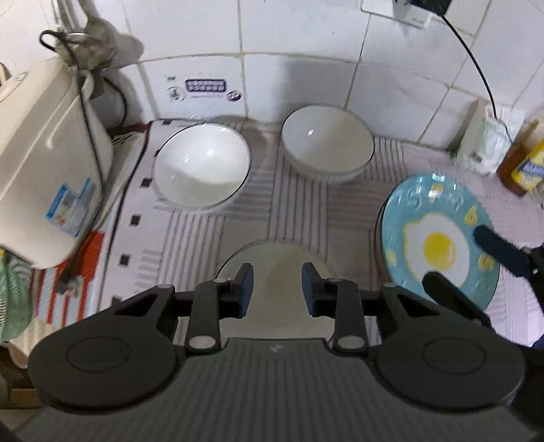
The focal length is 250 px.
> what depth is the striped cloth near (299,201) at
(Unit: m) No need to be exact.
0.33
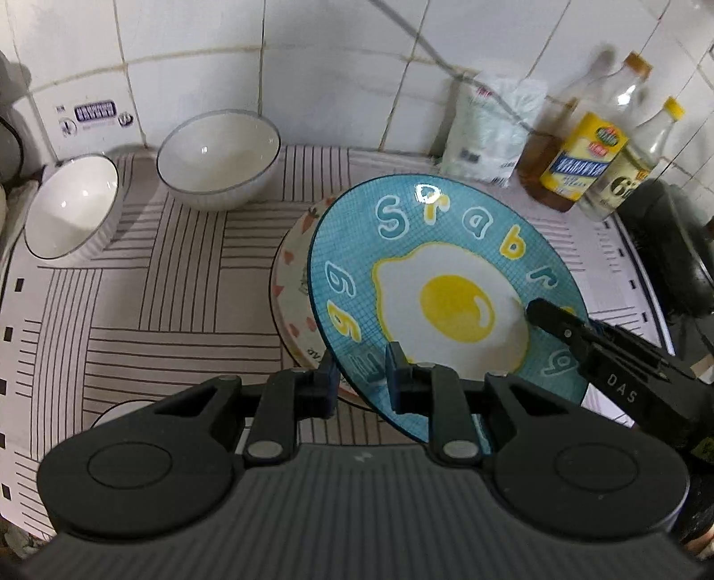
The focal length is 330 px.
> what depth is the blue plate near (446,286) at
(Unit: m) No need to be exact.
0.21
